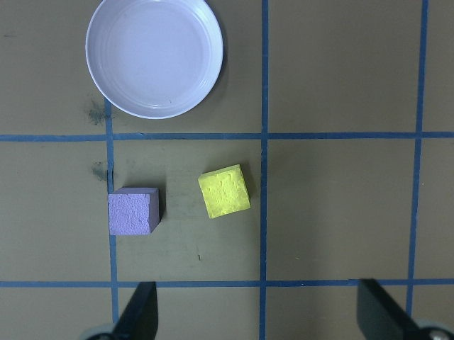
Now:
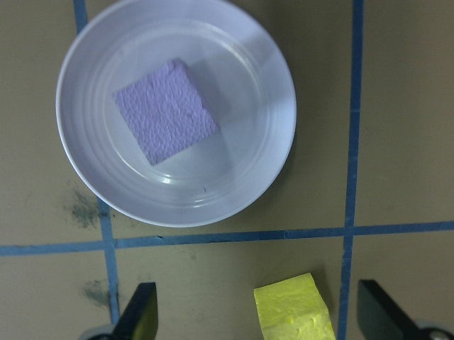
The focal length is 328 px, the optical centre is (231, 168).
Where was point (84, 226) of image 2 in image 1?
[95, 123]
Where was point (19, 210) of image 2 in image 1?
[57, 111]
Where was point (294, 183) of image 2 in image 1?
[228, 101]
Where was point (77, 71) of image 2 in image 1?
[99, 24]
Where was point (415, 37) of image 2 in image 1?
[300, 12]
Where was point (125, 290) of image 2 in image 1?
[118, 169]
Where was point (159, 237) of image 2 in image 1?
[141, 134]
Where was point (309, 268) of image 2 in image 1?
[239, 161]
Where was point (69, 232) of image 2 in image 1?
[85, 127]
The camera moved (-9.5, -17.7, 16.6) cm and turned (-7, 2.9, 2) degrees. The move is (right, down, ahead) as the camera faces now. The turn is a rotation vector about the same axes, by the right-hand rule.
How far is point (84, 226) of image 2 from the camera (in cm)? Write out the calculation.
In image 1: (95, 123)
Lens distortion: small
Without the rotation = (95, 123) rotated by (7, -2.9, -2) degrees = (69, 85)
Shift in y = 85 - 226 = -141 px
Pixels from centre = 85 - 168 = -83 px
Depth = (focal length * move down - pixels from centre * move ahead) / shift = (328 * (-17.7) - (-83) * 16.6) / (-141) = (-5805.6 - (-1377.8)) / (-141) = -4427.8 / (-141) = 31.4 cm
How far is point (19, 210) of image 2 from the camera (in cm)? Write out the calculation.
In image 1: (57, 111)
Lens distortion: small
Without the rotation = (57, 111) rotated by (7, -2.9, -2) degrees = (27, 73)
Shift in y = 73 - 210 = -137 px
Pixels from centre = 73 - 168 = -95 px
Depth = (focal length * move down - pixels from centre * move ahead) / shift = (328 * (-17.7) - (-95) * 16.6) / (-137) = (-5805.6 - (-1577)) / (-137) = -4228.6 / (-137) = 30.9 cm
